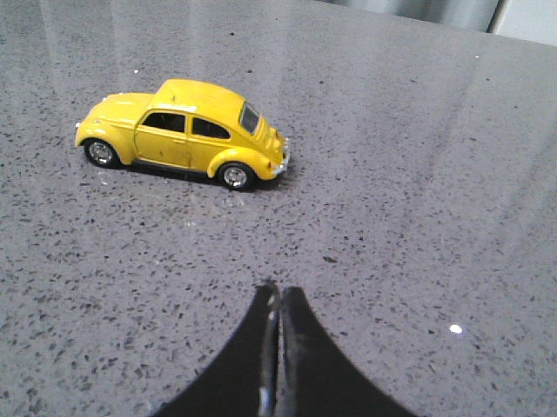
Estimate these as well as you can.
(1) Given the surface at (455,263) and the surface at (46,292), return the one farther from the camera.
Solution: the surface at (455,263)
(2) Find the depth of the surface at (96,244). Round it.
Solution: ~0.18 meters
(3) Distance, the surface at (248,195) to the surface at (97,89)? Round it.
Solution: ~0.14 meters
